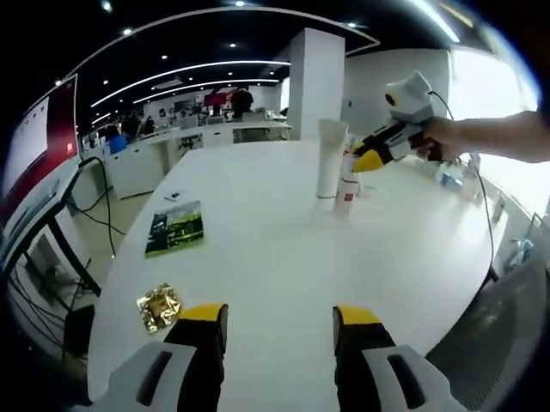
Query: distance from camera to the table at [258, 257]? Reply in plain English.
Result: The estimated depth of the table at [258, 257] from the camera is 27 centimetres.
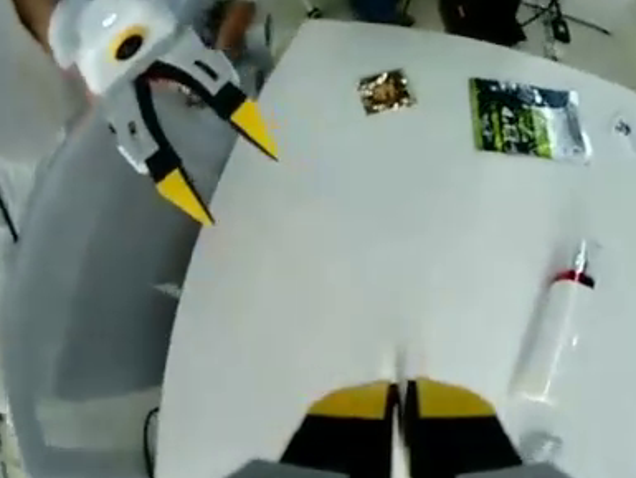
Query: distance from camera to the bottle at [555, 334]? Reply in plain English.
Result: The estimated depth of the bottle at [555, 334] from the camera is 26 centimetres.
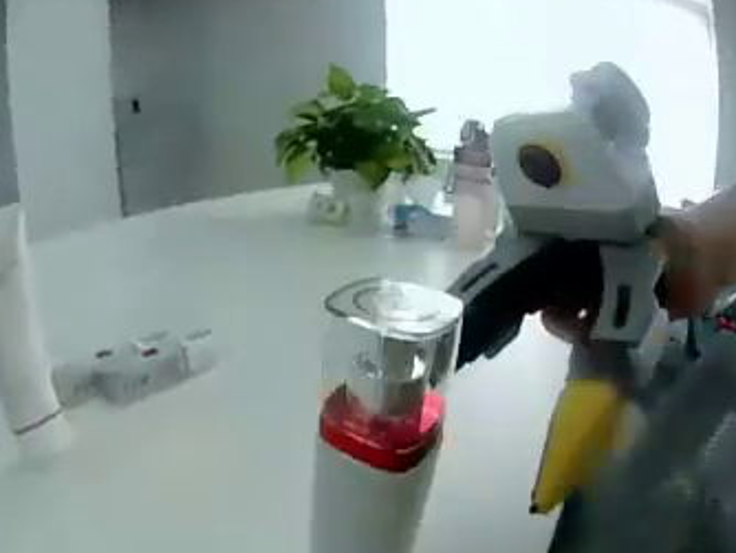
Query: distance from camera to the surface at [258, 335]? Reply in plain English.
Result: The estimated depth of the surface at [258, 335] from the camera is 50 centimetres.
